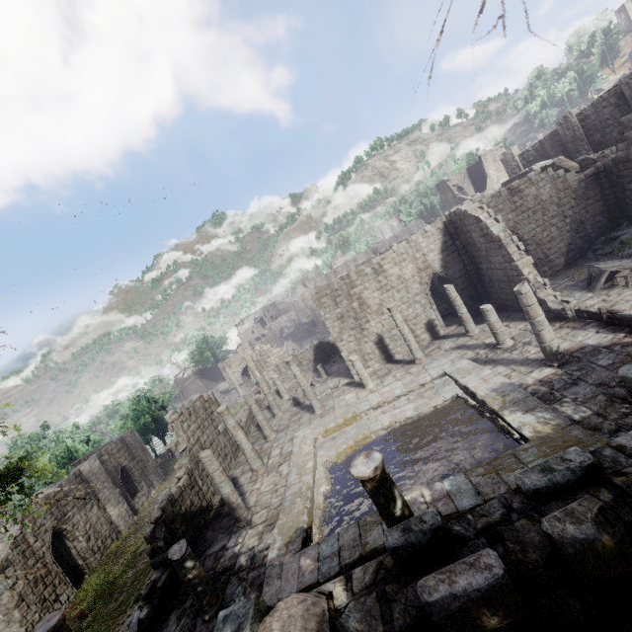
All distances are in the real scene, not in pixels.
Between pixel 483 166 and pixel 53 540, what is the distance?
168 ft

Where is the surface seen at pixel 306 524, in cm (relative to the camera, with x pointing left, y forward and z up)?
(32, 1071, -708)

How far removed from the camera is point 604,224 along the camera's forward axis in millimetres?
20547

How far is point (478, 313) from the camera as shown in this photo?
2142cm

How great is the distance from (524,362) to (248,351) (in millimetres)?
24421

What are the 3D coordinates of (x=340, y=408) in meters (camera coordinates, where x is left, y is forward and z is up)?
(-1.44, 18.77, -5.48)

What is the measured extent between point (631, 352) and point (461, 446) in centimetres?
634

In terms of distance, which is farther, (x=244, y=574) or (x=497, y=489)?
(x=244, y=574)

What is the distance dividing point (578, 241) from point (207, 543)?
2711 centimetres

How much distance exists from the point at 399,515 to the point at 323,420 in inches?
488

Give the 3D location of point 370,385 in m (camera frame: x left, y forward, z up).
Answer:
(-3.35, 19.30, -4.25)

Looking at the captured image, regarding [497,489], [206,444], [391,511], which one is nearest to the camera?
[391,511]

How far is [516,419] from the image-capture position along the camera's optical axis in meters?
9.94

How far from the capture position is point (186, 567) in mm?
9430

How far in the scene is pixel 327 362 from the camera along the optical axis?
31188mm

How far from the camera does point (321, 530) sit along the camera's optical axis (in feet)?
35.3

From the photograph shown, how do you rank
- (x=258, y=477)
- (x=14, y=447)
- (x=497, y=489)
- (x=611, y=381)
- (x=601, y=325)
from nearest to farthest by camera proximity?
(x=497, y=489) < (x=611, y=381) < (x=601, y=325) < (x=258, y=477) < (x=14, y=447)

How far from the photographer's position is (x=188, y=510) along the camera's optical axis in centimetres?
1398

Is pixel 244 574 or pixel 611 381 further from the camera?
pixel 244 574

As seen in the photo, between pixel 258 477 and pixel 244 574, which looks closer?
pixel 244 574

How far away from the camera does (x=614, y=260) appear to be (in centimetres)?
1777

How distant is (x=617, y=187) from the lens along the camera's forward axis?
19.5 metres

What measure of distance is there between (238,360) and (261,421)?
2350cm
